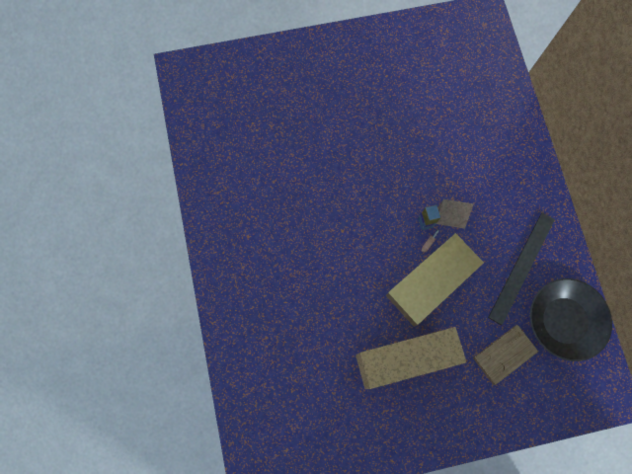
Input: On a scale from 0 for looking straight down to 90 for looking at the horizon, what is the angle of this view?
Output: Around 14 degrees
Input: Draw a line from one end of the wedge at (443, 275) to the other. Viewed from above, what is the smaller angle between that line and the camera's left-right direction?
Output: Around 41 degrees
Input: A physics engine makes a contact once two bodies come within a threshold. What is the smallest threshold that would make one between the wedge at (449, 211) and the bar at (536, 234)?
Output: Around 107 millimetres
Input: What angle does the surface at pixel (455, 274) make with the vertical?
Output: Around 79 degrees
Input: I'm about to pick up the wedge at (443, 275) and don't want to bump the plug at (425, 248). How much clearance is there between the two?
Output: Around 10 millimetres
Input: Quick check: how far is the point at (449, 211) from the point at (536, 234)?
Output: Around 164 millimetres
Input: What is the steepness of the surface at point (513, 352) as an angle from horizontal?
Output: Around 0 degrees
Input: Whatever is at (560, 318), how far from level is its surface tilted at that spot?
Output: Around 0 degrees
